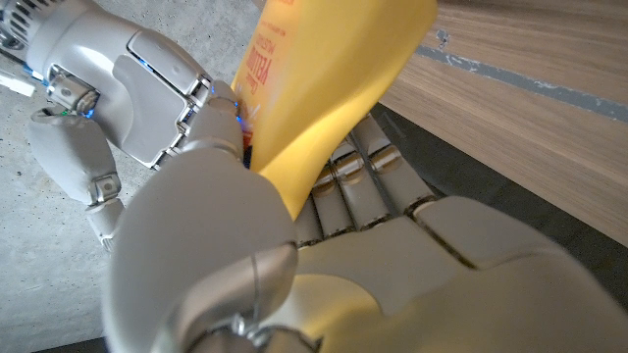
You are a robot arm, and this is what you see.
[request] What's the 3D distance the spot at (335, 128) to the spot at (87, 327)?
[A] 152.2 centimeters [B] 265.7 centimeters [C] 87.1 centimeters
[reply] [A] 152.2 centimeters
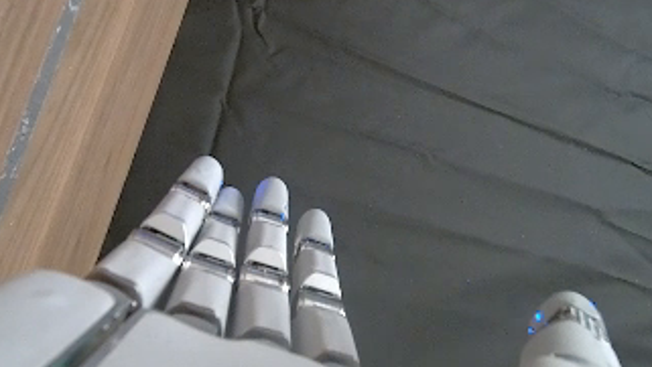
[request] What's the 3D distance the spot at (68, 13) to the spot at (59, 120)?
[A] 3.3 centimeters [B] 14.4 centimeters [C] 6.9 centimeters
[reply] [C] 6.9 centimeters
